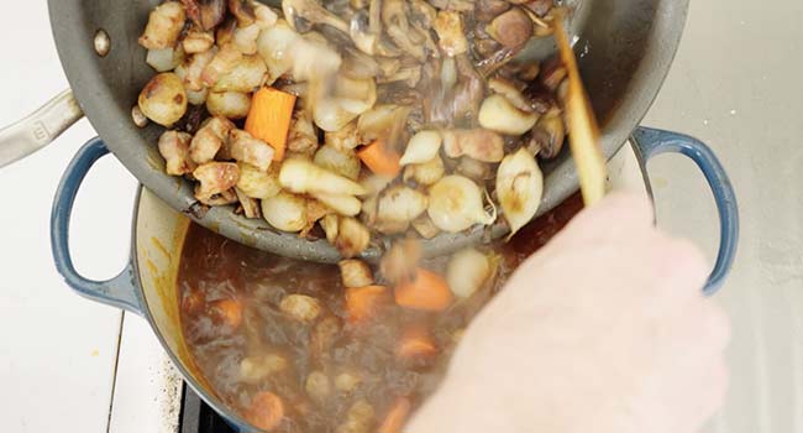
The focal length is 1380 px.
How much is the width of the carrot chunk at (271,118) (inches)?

0.9

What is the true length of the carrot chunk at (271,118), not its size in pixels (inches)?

1.4

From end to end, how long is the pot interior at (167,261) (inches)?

10.1

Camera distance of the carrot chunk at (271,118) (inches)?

27.3

